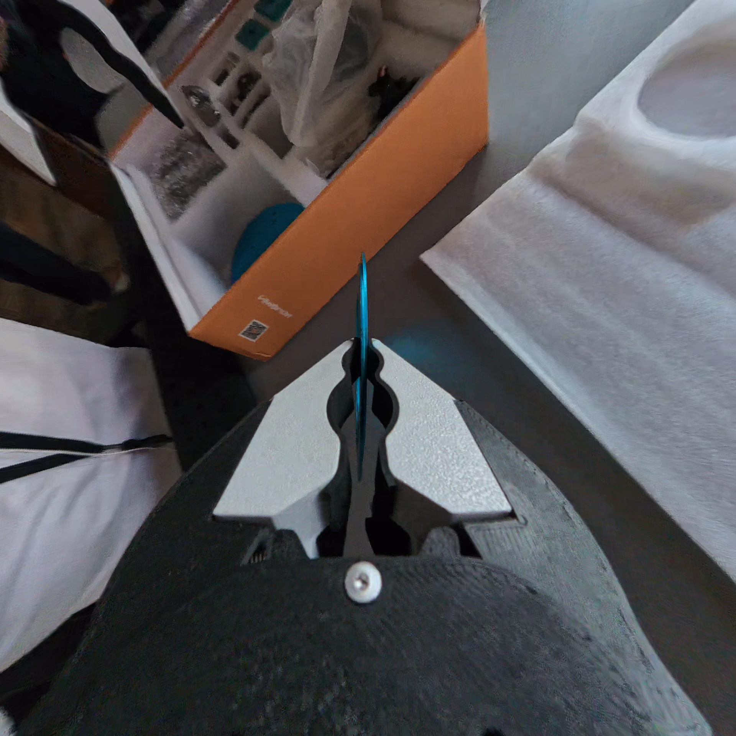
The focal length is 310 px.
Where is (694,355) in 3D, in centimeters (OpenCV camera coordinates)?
(18.4, -0.7, 17.3)

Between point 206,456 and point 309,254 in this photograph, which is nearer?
point 206,456

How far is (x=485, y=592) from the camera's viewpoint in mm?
49

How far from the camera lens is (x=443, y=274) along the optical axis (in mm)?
249

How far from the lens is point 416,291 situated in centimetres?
25.9

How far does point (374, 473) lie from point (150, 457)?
29.9 centimetres

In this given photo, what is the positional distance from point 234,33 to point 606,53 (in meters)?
0.39

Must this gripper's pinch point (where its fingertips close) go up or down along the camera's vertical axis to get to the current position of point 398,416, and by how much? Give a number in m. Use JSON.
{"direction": "down", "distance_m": 0.027}

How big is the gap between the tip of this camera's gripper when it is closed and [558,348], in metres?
0.14

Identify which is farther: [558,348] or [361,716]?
[558,348]

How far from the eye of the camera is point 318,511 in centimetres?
6.9

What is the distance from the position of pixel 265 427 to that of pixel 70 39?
32.8 cm

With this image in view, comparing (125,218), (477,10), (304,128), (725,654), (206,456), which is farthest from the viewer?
(125,218)

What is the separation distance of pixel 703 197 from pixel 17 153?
1.353 ft

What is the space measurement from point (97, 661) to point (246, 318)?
22.8 centimetres

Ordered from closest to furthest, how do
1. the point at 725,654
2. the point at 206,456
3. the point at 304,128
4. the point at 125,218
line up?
the point at 206,456 < the point at 725,654 < the point at 304,128 < the point at 125,218

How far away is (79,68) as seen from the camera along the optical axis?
22.9 centimetres

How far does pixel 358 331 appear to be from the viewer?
0.677 feet

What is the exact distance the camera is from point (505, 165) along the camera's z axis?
0.26m

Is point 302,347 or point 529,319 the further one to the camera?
point 302,347

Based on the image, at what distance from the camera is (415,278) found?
26.3cm

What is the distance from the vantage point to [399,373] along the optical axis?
108 mm

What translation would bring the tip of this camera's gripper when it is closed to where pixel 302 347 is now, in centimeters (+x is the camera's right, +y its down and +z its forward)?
(-6.1, -0.6, 14.3)

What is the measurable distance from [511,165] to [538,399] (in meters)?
0.19

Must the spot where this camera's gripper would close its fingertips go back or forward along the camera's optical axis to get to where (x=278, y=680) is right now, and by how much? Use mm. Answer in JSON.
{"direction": "back", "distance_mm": 112}

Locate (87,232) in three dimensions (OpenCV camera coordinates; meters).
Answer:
(-2.051, -0.989, 2.259)

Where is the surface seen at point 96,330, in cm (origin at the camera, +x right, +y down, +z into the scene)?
(-55.4, -7.7, 63.0)
